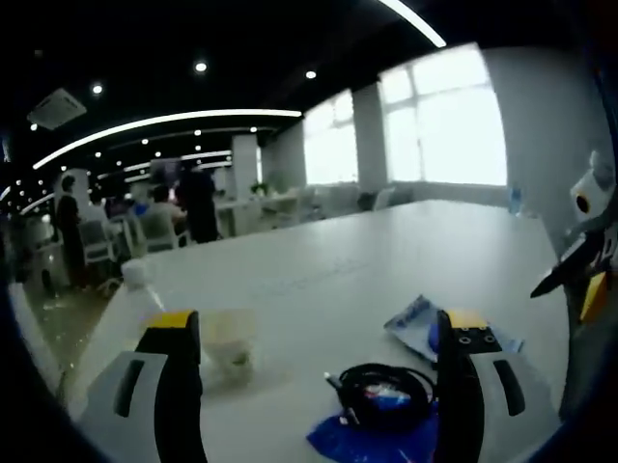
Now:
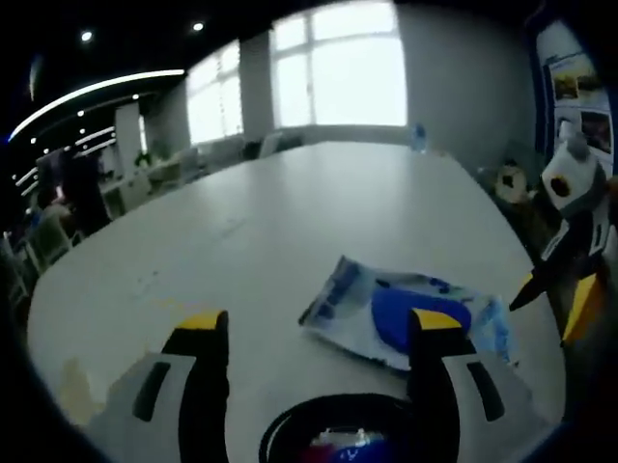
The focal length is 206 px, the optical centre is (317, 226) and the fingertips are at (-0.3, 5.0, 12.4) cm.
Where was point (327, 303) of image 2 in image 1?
[404, 320]
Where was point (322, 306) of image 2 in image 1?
[400, 320]
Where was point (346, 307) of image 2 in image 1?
[415, 324]
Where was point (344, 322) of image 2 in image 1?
[412, 331]
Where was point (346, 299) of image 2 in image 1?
[416, 319]
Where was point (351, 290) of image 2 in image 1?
[421, 315]
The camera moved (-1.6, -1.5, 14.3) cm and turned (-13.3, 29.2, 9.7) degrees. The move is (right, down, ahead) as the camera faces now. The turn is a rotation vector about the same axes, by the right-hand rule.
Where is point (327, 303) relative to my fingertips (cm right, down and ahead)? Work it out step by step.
Same point in image 1: (404, 320)
Lens distortion: too large to triangulate
Estimated depth ≈ 19.2 cm
Right of the camera ≈ 1.0 cm
Down from the camera ≈ 7.7 cm
Offset = (right, down, depth) - fingertips = (1.0, 7.7, 19.2) - (-0.3, 5.0, 12.4) = (1.3, 2.7, 6.8) cm
Would the fingertips close on that exact spot? no
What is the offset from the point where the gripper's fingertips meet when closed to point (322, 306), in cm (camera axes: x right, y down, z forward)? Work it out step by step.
Same point in image 1: (400, 320)
Lens distortion: too large to triangulate
Estimated depth ≈ 18.9 cm
Right of the camera ≈ 0.5 cm
Down from the camera ≈ 7.8 cm
Offset = (right, down, depth) - fingertips = (0.5, 7.8, 18.9) - (-0.3, 5.0, 12.4) = (0.8, 2.8, 6.5) cm
Would the fingertips close on that exact spot? no
